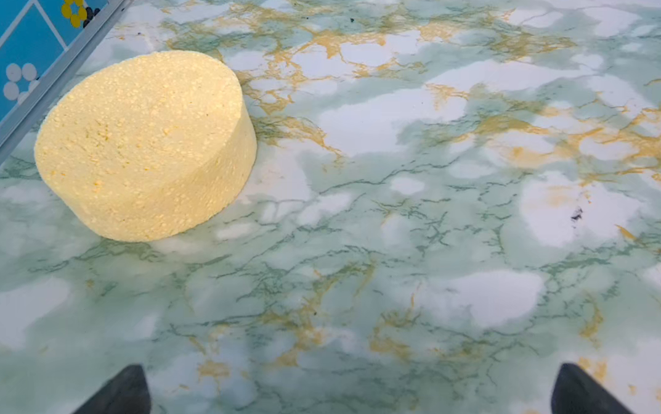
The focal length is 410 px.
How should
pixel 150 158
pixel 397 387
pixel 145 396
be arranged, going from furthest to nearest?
pixel 150 158
pixel 397 387
pixel 145 396

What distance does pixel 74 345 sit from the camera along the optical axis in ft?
0.619

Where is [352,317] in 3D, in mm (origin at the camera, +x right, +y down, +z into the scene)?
(11, 43, 186)

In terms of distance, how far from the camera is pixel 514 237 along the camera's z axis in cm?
20.0

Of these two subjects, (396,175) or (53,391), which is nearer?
(53,391)

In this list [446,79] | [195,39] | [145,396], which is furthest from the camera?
[195,39]

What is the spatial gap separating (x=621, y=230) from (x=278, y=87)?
0.680 ft

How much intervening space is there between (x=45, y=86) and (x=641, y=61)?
1.471ft

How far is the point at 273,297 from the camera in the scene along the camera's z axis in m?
0.193

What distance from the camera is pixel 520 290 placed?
0.187 metres

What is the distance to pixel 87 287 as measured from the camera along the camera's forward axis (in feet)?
0.664

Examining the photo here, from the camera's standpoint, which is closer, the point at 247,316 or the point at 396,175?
the point at 247,316

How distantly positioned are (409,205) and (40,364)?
0.174 meters

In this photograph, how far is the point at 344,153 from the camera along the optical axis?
235mm

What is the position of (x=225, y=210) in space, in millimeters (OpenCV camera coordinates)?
(-53, 0, 220)

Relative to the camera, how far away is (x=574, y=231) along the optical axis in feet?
0.655

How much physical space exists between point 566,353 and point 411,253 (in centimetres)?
7.1

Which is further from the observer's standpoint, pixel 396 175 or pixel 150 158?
pixel 396 175

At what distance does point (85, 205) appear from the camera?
19.0 centimetres

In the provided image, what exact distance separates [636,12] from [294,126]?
27.5 centimetres

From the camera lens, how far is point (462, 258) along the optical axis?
7.74 inches

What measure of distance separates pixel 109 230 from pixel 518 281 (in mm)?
192

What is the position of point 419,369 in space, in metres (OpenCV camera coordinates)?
(0.036, 0.059, 0.173)
